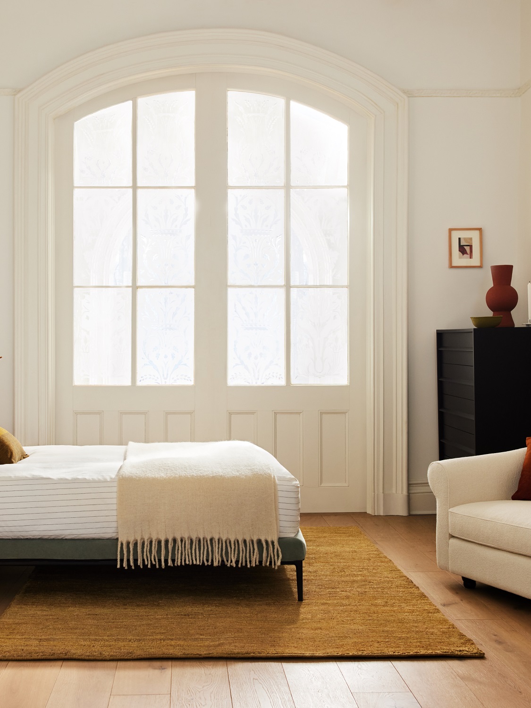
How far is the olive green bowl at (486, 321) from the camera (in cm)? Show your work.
Edges: (471, 321), (502, 319)
Physical span ≈ 18.5 cm
Span in the image = √((502 - 471)² + (321 - 319)²) = 31 px
Focal length ≈ 690 px
Depth = focal length × physical span / span in the image = 690 × 18.5 / 31 = 411.8 cm
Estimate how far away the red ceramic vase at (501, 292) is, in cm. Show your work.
Edges: (501, 264), (501, 326)
Physical span ≈ 37.9 cm
Span in the image = 326 - 264 = 62 px
Depth = focal length × physical span / span in the image = 690 × 37.9 / 62 = 421.8 cm
